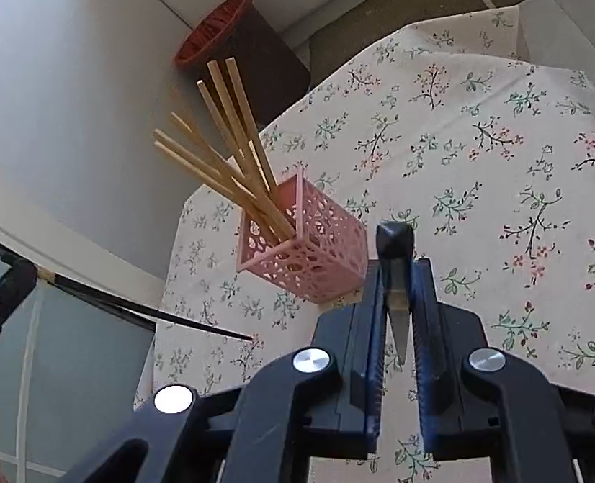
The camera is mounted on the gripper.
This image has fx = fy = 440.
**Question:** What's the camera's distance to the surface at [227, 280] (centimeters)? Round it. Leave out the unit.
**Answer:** 57

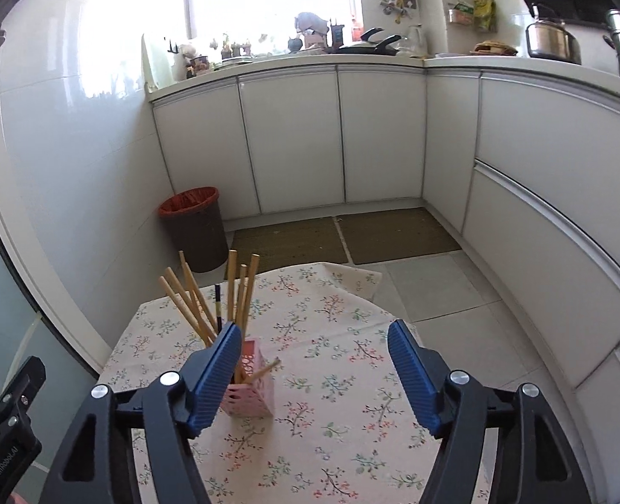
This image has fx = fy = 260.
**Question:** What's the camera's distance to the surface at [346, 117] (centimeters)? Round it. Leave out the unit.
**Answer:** 101

